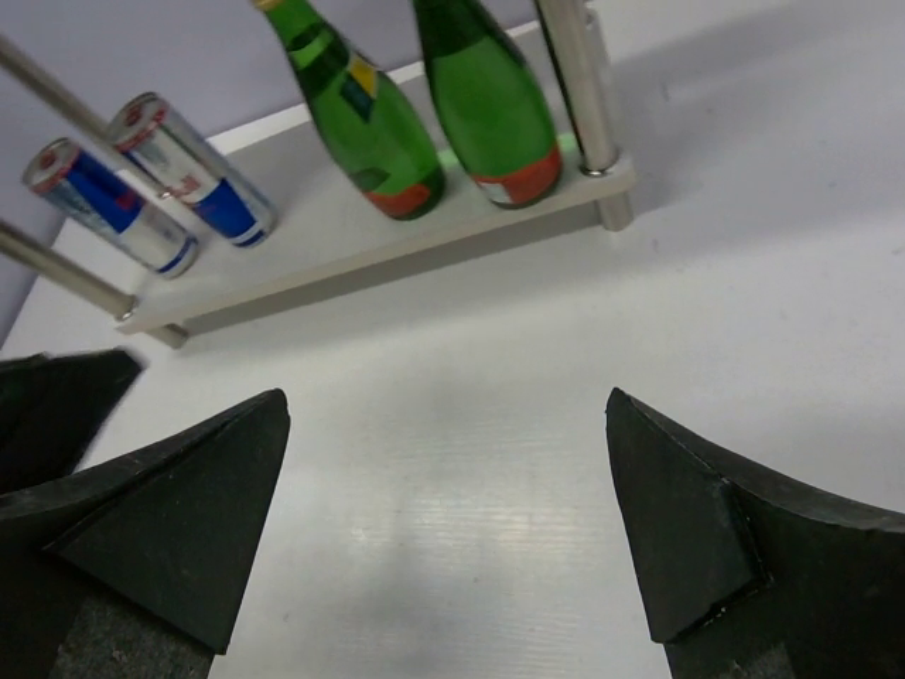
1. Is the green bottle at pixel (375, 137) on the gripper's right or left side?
The green bottle at pixel (375, 137)? left.
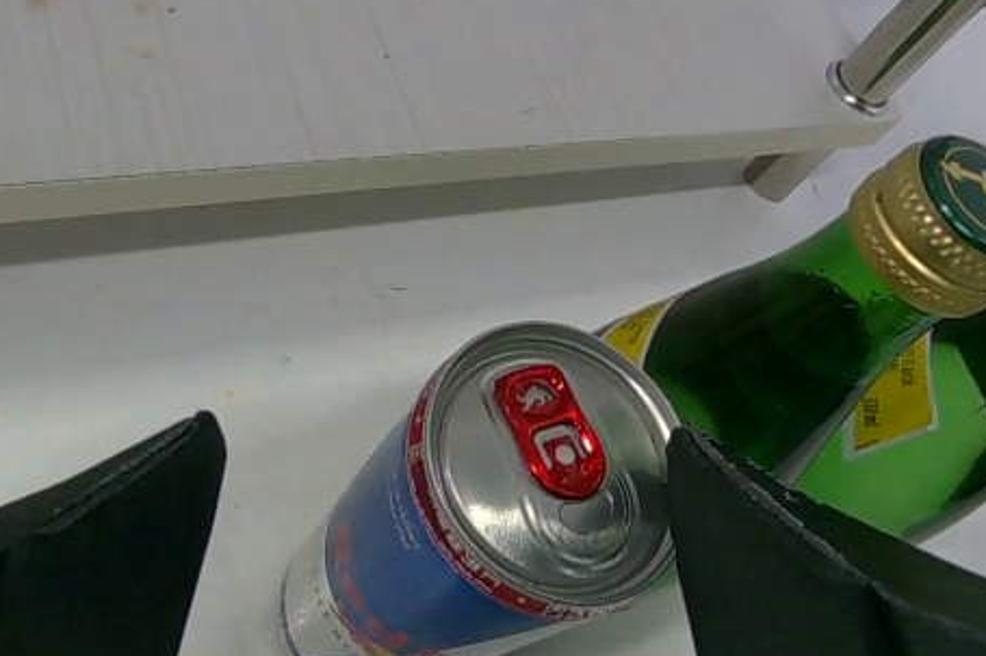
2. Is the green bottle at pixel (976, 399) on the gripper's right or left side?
The green bottle at pixel (976, 399)? right.
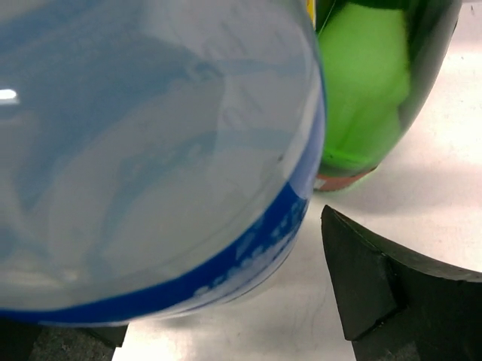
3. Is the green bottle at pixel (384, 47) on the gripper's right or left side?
The green bottle at pixel (384, 47)? right.
